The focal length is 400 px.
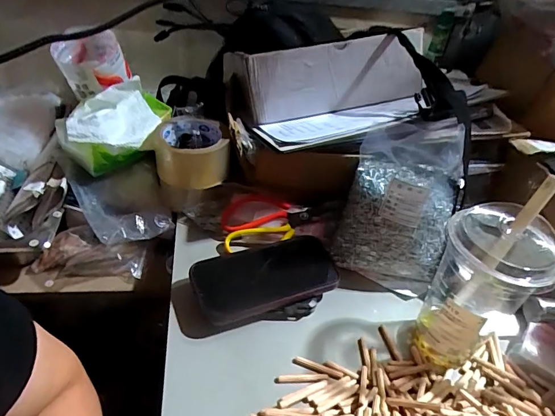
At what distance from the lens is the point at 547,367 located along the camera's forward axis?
409mm

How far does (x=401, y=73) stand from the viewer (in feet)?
1.748

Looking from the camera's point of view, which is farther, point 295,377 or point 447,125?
point 447,125

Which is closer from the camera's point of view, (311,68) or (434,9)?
(311,68)

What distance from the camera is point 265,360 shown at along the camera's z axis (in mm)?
402

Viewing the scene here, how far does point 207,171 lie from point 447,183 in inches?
11.27

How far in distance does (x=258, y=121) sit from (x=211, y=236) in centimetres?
16.5

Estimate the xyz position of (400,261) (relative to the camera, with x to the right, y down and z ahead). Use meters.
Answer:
(0.144, 0.063, 0.466)

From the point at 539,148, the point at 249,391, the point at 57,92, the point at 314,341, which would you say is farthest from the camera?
the point at 57,92

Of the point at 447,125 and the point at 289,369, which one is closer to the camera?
the point at 289,369

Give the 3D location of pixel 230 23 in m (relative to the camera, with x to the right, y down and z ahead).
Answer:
(-0.065, -0.258, 0.556)

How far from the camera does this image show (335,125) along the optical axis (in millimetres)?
494

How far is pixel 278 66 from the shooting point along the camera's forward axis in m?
0.498

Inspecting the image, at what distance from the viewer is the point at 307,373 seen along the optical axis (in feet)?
1.293

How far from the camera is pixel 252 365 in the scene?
1.294ft

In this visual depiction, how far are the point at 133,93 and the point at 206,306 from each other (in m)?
0.313

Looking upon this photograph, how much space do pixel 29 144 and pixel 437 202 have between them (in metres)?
0.557

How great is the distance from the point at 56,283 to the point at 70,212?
0.096 m

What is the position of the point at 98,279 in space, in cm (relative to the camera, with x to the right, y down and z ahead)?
(-24.1, 9.7, 53.9)

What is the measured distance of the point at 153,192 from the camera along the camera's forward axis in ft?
1.817

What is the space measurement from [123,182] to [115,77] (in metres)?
0.146

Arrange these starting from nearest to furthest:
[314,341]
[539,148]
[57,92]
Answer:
[314,341]
[539,148]
[57,92]

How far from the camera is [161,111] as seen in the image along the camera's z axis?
0.546 m
